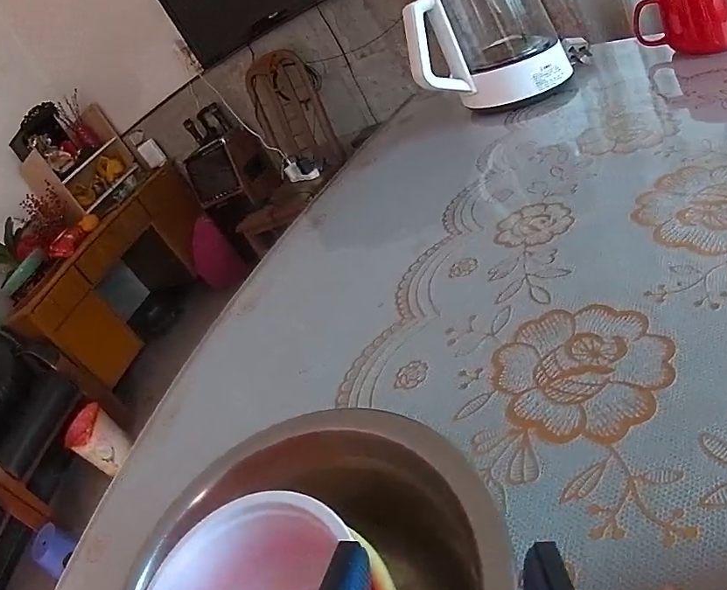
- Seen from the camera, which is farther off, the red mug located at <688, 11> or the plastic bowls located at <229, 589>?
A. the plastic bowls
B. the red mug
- B.
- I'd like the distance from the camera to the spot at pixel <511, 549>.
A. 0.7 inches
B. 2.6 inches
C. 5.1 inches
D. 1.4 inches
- C.
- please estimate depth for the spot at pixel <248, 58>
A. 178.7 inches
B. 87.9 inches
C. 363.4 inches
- B.
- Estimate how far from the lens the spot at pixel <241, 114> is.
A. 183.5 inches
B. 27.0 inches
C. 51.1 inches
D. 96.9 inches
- D.
